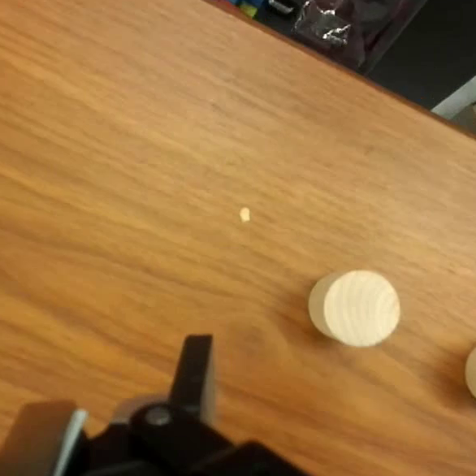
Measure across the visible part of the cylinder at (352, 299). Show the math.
Physical size ~ 3.0 cm
Opposite edges: (350, 271), (358, 347)
Apparent size = sqrt((358 - 350)**2 + (347 - 271)**2) = 76 px
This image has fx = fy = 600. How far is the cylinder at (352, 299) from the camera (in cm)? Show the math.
Depth = focal length * physical size / apparent size = 600 * 3.0 / 76 = 23.7 cm
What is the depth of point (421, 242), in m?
0.264
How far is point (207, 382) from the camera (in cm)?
13.5
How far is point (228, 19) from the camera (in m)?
0.252
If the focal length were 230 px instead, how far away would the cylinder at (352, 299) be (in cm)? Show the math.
Depth = focal length * physical size / apparent size = 230 * 3.0 / 76 = 9.1 cm
